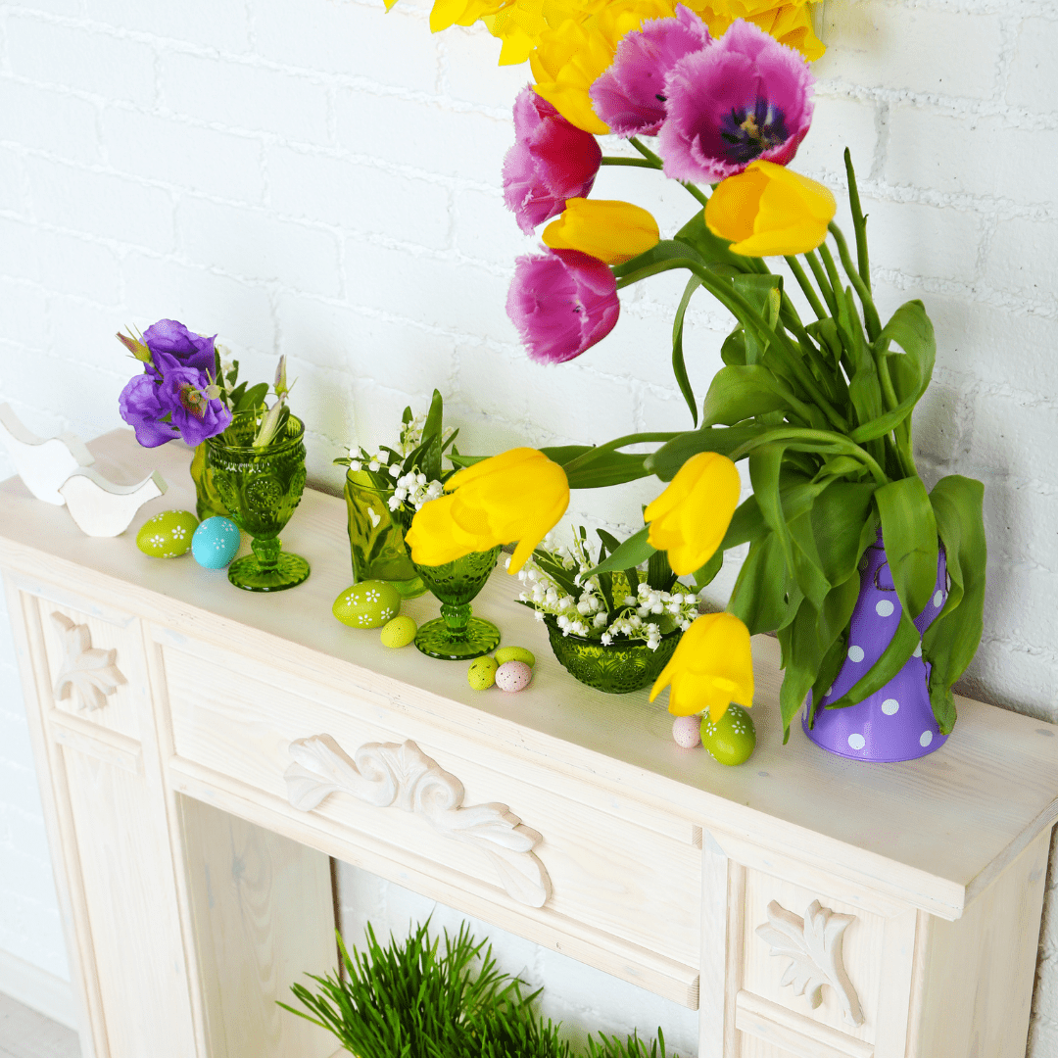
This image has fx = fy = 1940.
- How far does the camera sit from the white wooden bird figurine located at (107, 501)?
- Around 1.55 meters
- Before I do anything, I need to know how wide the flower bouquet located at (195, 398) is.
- Around 0.14 meters
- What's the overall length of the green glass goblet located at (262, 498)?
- Around 0.14 meters
